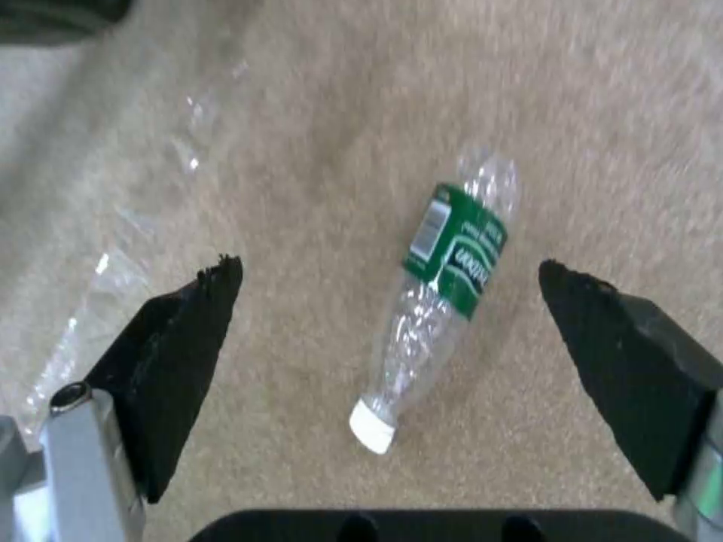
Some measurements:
**Quick one: depth of point column 382, row 455, in mm? Roughly is fine.**
292

**What's the distance from my viewpoint to point column 27, row 205, in mm? Roughly is fine.**
378

**does point column 361, row 296 exceed 600 millimetres in distance from the camera**
nope

**I'm trying to figure out if point column 301, row 485 or point column 678, row 397 is closer to the camera. Which?**
point column 678, row 397

